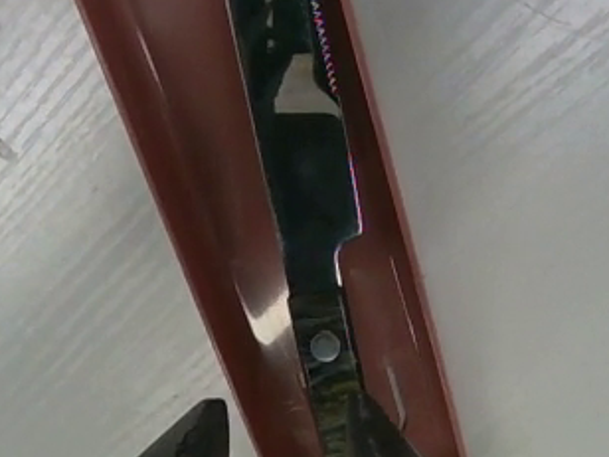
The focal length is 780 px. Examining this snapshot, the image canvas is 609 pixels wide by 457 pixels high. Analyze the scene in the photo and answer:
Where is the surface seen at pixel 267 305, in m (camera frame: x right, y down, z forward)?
(-0.008, 0.018, 0.178)

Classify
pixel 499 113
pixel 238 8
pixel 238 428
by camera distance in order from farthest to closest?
1. pixel 238 428
2. pixel 499 113
3. pixel 238 8

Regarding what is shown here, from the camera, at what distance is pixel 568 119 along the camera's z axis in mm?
169

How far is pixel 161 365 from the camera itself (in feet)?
0.628

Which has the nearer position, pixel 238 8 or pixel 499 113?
pixel 238 8

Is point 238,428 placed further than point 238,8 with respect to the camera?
Yes

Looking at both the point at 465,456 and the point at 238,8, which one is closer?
the point at 238,8

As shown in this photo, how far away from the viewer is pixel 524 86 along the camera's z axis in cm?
16.6

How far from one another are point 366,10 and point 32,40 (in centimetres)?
6.8

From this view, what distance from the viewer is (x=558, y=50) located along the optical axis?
16.4cm

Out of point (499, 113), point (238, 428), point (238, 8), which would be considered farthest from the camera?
point (238, 428)

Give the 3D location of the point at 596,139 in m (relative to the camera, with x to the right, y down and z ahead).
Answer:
(0.063, -0.019, 0.170)

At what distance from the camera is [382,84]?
166 mm

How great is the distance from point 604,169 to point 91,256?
116 millimetres

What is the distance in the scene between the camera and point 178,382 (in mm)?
193

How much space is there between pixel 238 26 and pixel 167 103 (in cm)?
2.9

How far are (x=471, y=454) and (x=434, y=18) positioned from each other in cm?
11.0

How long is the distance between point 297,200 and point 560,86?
0.061m

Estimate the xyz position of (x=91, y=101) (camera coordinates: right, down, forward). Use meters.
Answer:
(-0.045, -0.026, 0.168)

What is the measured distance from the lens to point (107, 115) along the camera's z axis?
0.555 feet

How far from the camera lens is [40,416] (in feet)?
0.645

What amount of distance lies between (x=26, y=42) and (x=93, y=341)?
7.0cm

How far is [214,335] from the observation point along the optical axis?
180 millimetres
